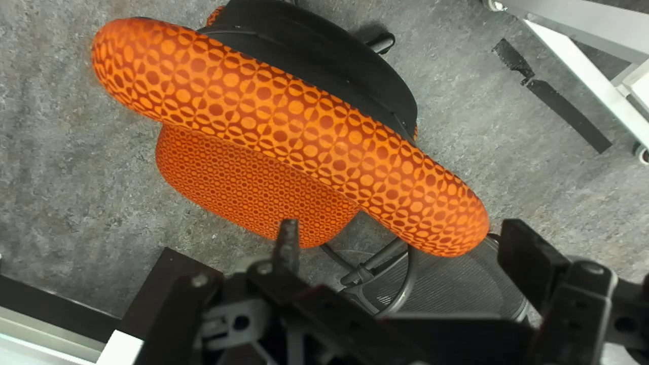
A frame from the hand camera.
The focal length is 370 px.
wondering how long the orange fabric at <192, 84> is
Answer in cm. Tell me briefly.

About 43.4 cm.

what depth is the orange fabric at <192, 84> at
Answer in cm. Tell me briefly.

Maybe 32.1 cm.

For my lab report, what is the width of the orange fabric at <192, 84>? Answer in cm. Tell me briefly.

7.6 cm, roughly.

